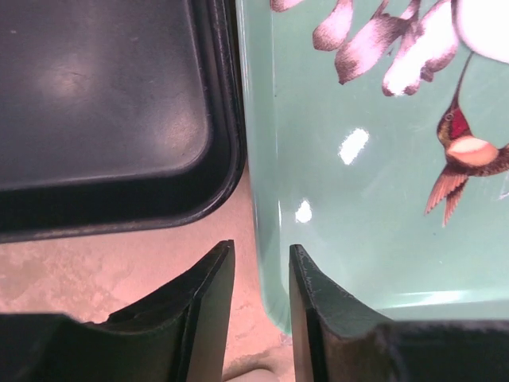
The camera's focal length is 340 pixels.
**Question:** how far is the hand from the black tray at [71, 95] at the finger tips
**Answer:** Approximately 10.1 centimeters

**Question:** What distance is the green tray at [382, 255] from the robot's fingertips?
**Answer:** Approximately 7.7 centimeters

